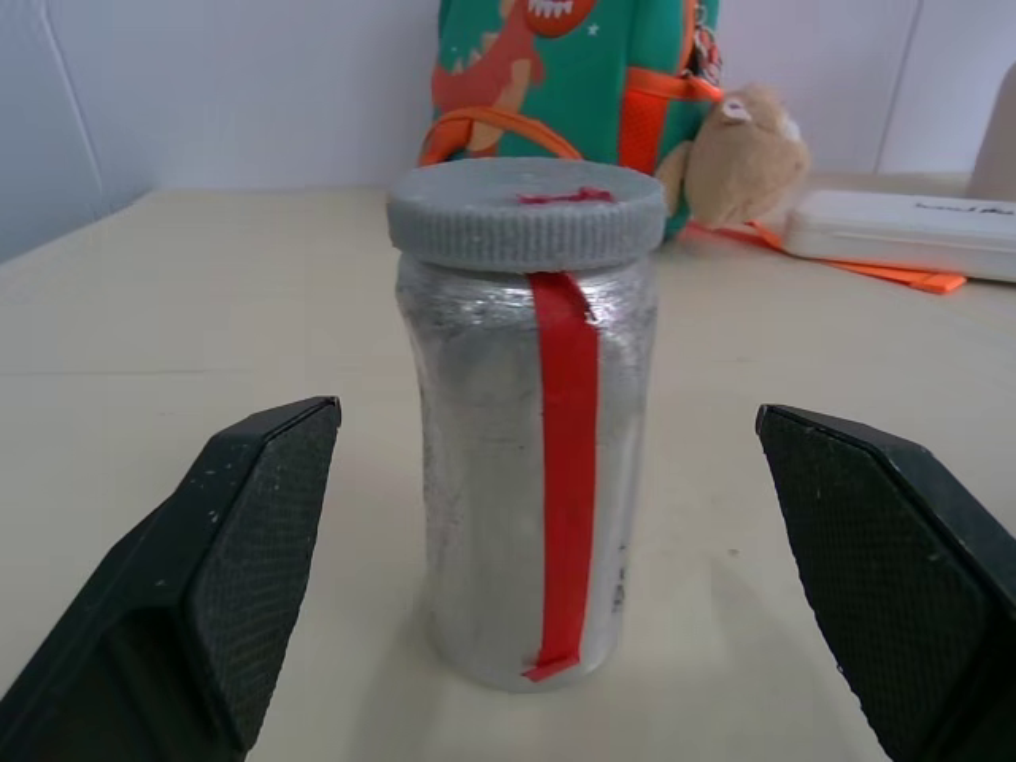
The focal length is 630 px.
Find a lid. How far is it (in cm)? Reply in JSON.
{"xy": [496, 215], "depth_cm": 9.0}
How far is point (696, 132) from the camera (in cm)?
39.0
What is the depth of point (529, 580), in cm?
11.9
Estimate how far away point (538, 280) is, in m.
0.094
